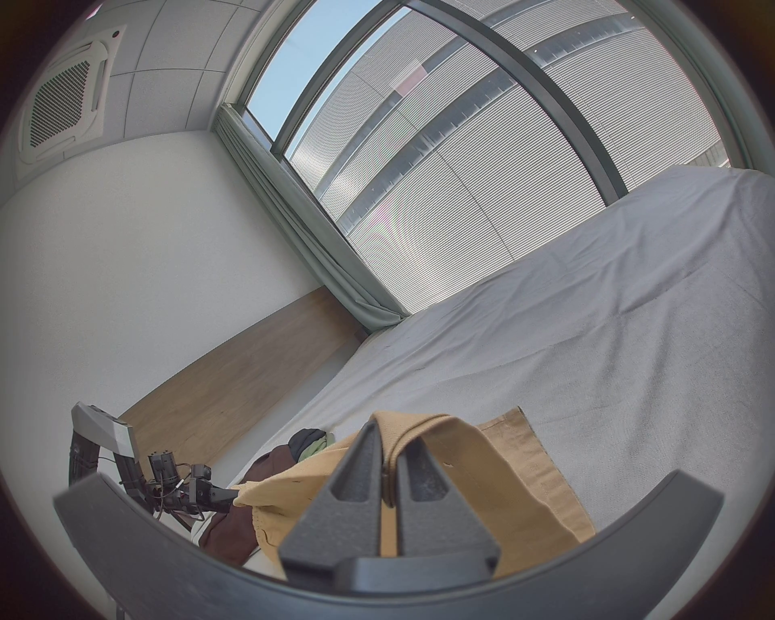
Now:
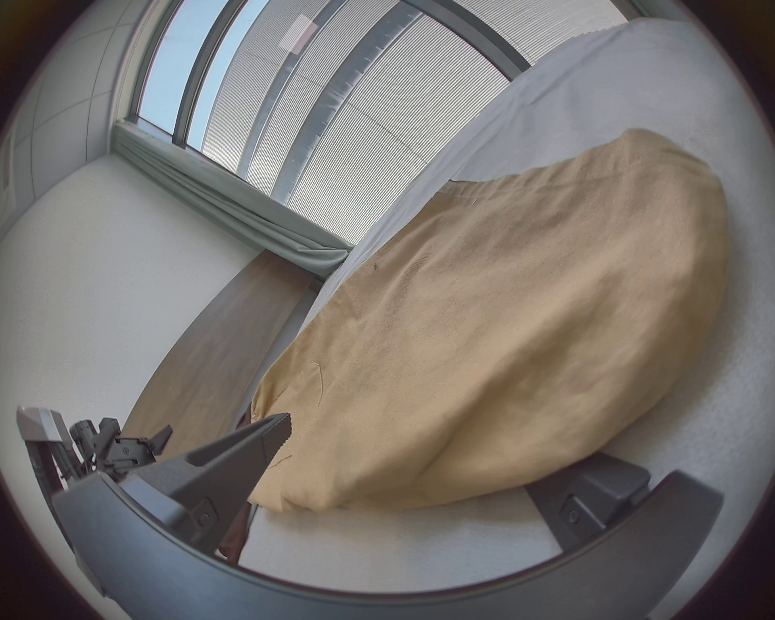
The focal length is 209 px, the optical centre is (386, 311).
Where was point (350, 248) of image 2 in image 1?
[403, 316]
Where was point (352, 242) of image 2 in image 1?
[407, 308]
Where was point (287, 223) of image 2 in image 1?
[354, 272]
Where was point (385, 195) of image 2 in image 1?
[453, 278]
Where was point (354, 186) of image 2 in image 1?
[426, 260]
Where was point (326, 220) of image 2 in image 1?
[390, 280]
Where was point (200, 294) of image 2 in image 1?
[254, 309]
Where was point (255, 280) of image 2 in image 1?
[308, 312]
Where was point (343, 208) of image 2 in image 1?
[410, 276]
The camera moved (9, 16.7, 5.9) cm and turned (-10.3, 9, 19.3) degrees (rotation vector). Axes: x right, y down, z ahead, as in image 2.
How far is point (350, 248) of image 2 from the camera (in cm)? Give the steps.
Match in image 1: (403, 316)
Lens distortion: small
Corrected for the turn = (403, 316) rotated by (10.3, -9, -19.3) degrees = (365, 278)
Disparity in y = 278 - 248 = 30 px
Pixels from centre = 278 - 311 = -33 px
Depth = (focal length * move down - pixels from centre * move ahead) / disparity = (209 * 16.7 - (-33) * 5.9) / 30 = (3490.3 - (-194.7)) / 30 = 3685 / 30 = 122.8 cm
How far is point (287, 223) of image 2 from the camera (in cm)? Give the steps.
Match in image 1: (354, 272)
Lens distortion: too large to triangulate
Depth by eye ~ 109.9 cm
